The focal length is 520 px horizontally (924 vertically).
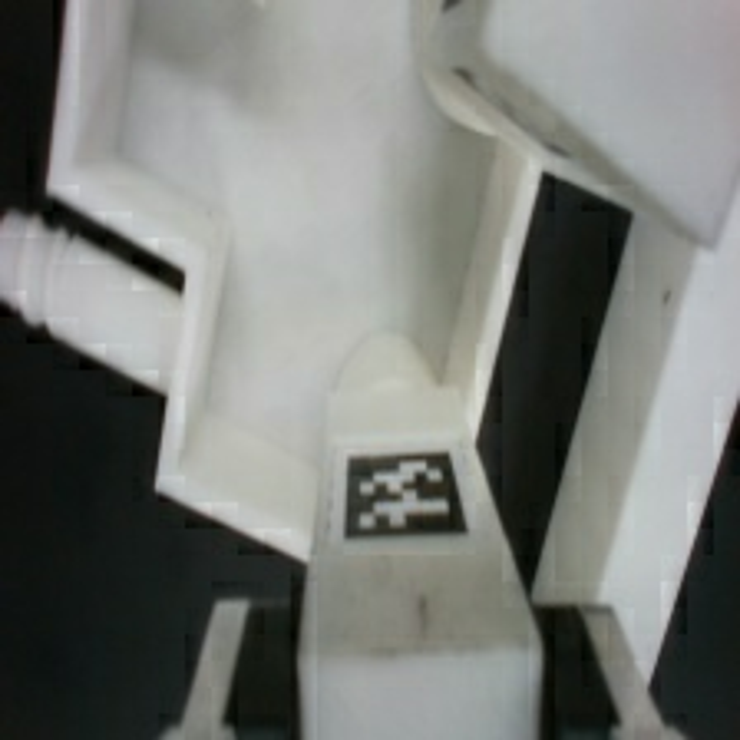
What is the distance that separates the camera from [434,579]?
69mm

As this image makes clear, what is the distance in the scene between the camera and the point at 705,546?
6.43 inches

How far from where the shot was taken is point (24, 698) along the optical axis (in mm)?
162

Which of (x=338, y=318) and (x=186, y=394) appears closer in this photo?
(x=186, y=394)

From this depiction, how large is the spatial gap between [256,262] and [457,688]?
0.096 metres

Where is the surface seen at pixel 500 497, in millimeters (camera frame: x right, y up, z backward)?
(38, -23, -158)

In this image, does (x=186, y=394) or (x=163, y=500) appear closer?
(x=186, y=394)

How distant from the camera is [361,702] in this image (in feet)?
0.207

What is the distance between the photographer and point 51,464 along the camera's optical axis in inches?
5.90

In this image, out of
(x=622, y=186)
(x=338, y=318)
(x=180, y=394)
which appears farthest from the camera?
(x=338, y=318)

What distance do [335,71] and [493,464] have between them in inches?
3.07

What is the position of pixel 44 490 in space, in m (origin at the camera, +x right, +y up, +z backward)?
(-0.095, -0.021, -0.151)

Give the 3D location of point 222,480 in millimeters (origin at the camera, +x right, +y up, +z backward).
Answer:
(-37, -16, -128)

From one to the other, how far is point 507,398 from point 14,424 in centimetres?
14.0

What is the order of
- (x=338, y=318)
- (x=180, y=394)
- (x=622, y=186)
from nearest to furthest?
(x=622, y=186) → (x=180, y=394) → (x=338, y=318)

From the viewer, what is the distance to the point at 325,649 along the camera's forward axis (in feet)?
0.205

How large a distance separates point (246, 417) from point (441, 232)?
0.203ft

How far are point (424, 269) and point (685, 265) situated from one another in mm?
62

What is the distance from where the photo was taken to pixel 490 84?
0.225 feet

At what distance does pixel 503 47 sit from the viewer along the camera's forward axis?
53 millimetres

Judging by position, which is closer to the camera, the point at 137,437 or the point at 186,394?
the point at 186,394

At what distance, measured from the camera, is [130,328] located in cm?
12.7

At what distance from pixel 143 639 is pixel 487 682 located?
0.131 m
